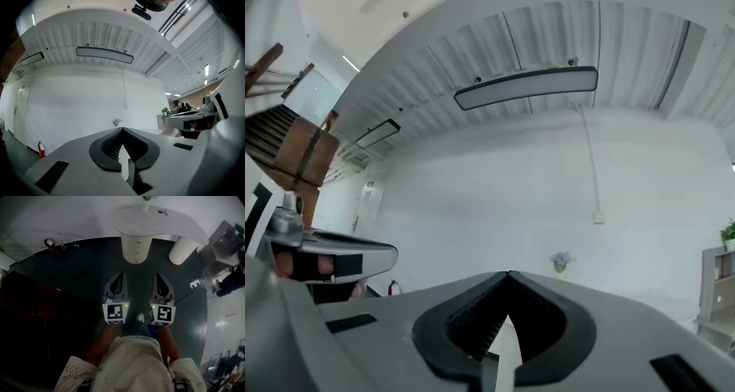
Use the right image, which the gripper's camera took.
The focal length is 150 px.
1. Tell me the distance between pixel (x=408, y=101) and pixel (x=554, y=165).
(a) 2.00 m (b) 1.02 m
a
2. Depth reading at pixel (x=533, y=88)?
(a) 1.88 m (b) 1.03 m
b
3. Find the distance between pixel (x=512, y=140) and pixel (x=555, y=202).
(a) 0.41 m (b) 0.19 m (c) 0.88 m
c
